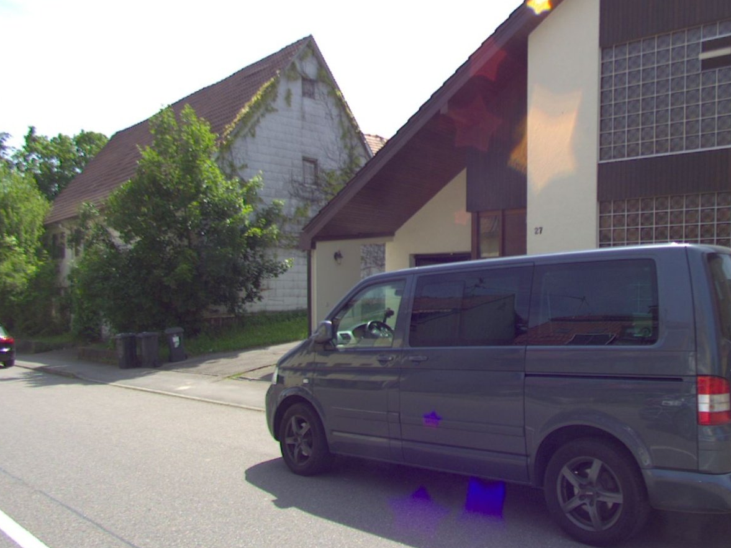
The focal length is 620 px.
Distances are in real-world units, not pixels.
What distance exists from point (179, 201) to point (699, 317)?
679 inches

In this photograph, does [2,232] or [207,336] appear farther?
[2,232]

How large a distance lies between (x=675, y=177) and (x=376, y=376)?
7488 millimetres

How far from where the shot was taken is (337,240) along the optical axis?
15.6 m

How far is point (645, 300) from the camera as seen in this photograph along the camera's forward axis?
141 inches

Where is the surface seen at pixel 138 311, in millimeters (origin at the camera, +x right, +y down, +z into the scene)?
(-6637, 1101, 19337)

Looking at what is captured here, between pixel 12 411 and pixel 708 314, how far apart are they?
36.7 feet

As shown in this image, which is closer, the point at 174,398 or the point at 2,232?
the point at 174,398

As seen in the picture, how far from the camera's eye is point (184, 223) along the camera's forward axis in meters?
18.5

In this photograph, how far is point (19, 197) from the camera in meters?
31.2

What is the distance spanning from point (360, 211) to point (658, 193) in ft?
22.8

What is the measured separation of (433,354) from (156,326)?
1637 centimetres

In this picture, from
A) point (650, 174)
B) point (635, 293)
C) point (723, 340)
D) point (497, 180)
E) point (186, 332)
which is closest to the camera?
point (723, 340)

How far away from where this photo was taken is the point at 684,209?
9.96 meters

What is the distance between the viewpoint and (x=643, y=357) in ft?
11.8

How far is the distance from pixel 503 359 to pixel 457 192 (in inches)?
459

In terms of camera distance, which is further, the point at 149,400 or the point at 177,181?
the point at 177,181

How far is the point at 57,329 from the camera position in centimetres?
2811

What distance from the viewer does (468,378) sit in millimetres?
4435

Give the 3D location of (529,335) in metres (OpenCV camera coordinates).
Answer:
(1.14, 0.41, 4.16)

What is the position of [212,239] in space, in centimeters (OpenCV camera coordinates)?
(-482, -105, 2076)

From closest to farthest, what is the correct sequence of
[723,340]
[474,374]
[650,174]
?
[723,340]
[474,374]
[650,174]

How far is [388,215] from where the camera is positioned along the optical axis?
15824 millimetres
